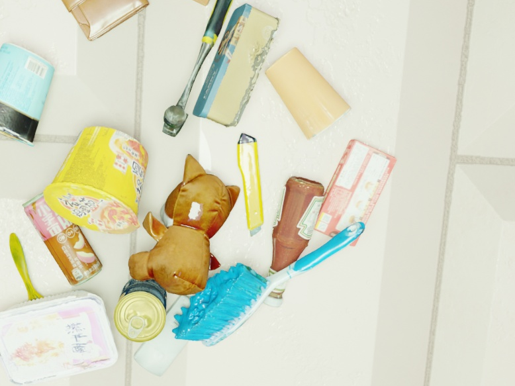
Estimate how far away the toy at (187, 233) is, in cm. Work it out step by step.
Endpoints: (189, 154), (140, 280)
Actual size ≈ 20.1 cm
Apparent size = √((189 − 140)² + (280 − 154)²) = 135 px
Focal length ≈ 610 px
Distance from the camera = focal length × actual size ÷ apparent size = 610 × 20.1 ÷ 135 = 90.8 cm
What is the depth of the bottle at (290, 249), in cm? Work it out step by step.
Endpoints: (308, 179), (271, 306)
Actual size ≈ 20.5 cm
Apparent size = √((308 − 271)² + (306 − 179)²) = 132 px
Distance from the camera = focal length × actual size ÷ apparent size = 610 × 20.5 ÷ 132 = 94.7 cm
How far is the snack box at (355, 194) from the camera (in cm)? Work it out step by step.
Endpoints: (373, 147), (331, 236)
Actual size ≈ 15.4 cm
Apparent size = √((373 − 331)² + (236 − 147)²) = 98 px
Distance from the camera = focal length × actual size ÷ apparent size = 610 × 15.4 ÷ 98 = 95.9 cm
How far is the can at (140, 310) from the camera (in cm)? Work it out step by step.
Endpoints: (140, 280), (140, 342)
Actual size ≈ 9.3 cm
Apparent size = 342 − 280 = 62 px
Distance from the camera = focal length × actual size ÷ apparent size = 610 × 9.3 ÷ 62 = 91.5 cm
